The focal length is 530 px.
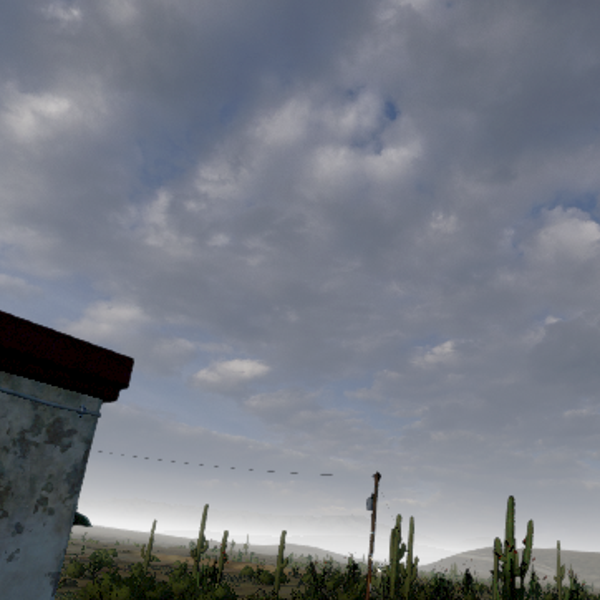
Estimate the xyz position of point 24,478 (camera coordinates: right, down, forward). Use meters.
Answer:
(-1.34, 0.92, 2.73)

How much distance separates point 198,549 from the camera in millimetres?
64020

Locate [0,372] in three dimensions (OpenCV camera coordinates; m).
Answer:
(-1.43, 0.39, 2.79)

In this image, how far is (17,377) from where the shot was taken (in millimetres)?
2840

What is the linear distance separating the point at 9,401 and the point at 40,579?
0.90 metres

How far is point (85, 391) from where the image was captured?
3005 millimetres

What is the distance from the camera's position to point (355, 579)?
60031mm

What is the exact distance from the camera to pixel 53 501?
2.80 metres

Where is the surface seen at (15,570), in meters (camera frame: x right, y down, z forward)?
(-1.35, 1.33, 2.59)

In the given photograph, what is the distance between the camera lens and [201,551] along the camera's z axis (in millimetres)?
63928

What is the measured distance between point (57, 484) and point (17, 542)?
12.5 inches

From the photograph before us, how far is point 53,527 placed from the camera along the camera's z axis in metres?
2.76

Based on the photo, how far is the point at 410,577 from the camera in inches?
1411

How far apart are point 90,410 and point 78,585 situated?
184 ft

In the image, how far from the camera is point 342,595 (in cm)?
2795
